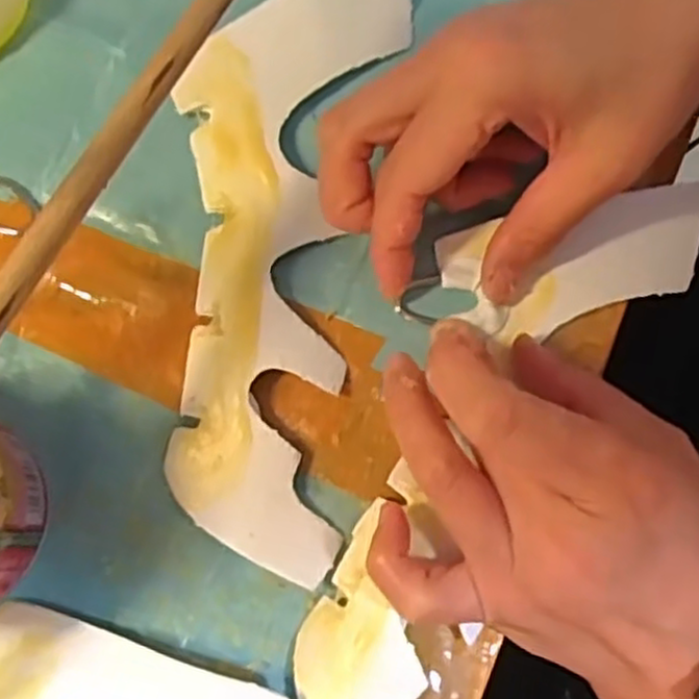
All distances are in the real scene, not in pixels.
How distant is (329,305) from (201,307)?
0.044 metres

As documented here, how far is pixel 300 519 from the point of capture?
252mm

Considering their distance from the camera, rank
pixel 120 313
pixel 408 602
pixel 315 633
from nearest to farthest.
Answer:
pixel 408 602, pixel 315 633, pixel 120 313

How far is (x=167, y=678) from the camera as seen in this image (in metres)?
0.226

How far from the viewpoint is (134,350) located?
268 mm

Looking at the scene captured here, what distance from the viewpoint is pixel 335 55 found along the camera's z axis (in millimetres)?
289

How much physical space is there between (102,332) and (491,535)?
146 millimetres

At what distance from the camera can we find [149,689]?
0.227 metres

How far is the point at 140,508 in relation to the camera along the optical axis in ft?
0.833

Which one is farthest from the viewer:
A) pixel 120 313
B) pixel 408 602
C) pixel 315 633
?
pixel 120 313

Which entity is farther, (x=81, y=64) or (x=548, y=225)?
(x=81, y=64)

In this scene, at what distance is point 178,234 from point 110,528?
0.104 meters

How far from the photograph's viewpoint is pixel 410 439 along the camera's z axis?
22.6 centimetres

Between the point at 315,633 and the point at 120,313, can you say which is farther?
the point at 120,313

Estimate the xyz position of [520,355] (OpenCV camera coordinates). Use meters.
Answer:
(0.056, 0.002, 0.259)

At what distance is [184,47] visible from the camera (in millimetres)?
211

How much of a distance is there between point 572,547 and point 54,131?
0.742ft

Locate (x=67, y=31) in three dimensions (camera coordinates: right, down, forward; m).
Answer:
(-0.106, -0.119, 0.294)

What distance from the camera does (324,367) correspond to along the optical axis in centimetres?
26.4

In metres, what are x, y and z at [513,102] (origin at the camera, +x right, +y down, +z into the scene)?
(0.047, -0.070, 0.223)

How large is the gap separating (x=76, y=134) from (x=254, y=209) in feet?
0.242

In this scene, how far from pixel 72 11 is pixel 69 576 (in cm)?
20.7

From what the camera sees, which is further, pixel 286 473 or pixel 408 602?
pixel 286 473
